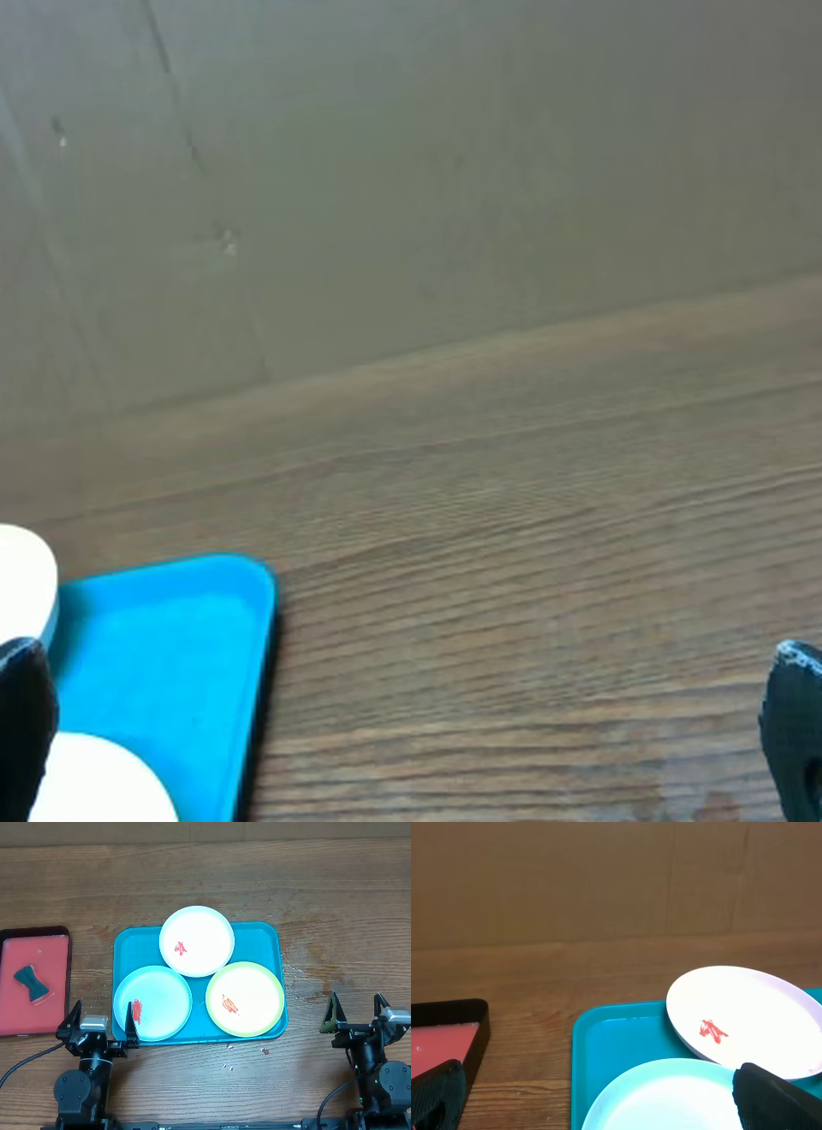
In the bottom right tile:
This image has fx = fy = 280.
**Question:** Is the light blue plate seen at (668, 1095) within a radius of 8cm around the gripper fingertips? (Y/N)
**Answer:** N

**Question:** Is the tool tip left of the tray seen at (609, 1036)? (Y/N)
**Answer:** Y

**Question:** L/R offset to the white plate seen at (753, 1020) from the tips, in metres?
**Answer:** 0.193m to the right

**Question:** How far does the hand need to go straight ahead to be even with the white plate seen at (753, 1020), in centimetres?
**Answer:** 21.8cm

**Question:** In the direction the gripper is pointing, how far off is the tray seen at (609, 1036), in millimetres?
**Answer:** 206mm

